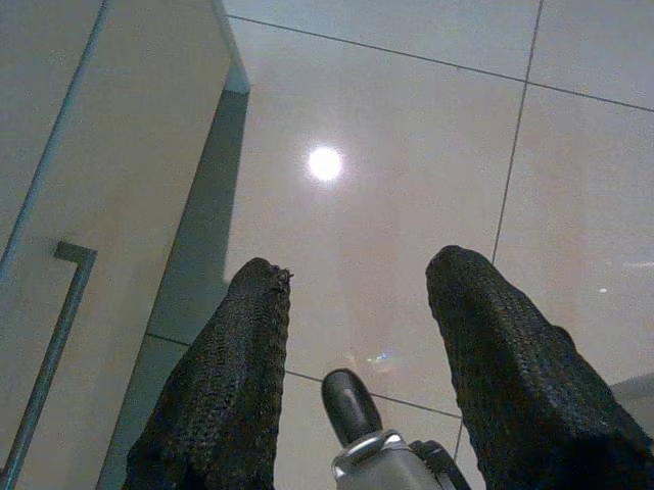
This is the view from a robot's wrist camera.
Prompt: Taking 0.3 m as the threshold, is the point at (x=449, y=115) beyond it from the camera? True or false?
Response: true

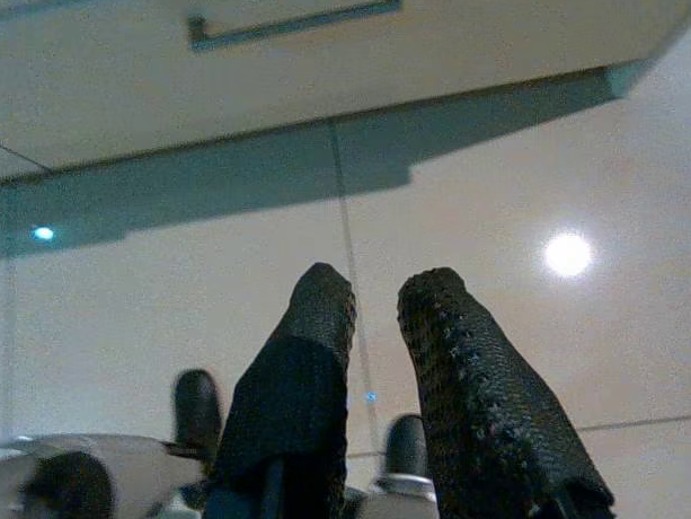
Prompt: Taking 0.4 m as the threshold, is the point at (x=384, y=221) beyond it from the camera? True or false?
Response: true

